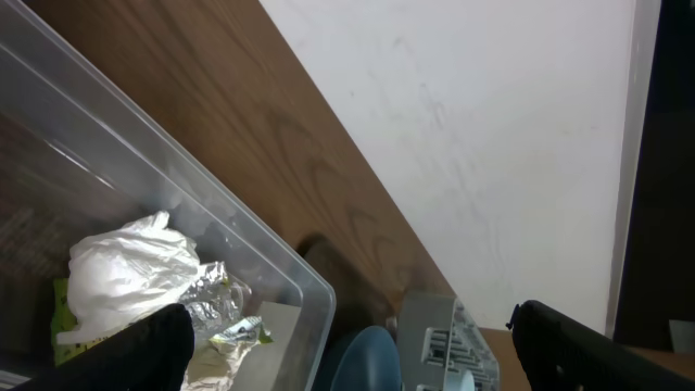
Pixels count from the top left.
Moving straight along its axis, the tool tip reaches the level of the crumpled tissue @ x=124, y=266 after 11.5 centimetres.
The straight-line distance between the gripper tips and the wrapper @ x=249, y=332 is 20.1 centimetres.
Relative to the end effector, the crumpled tissue @ x=124, y=266 falls on the left.
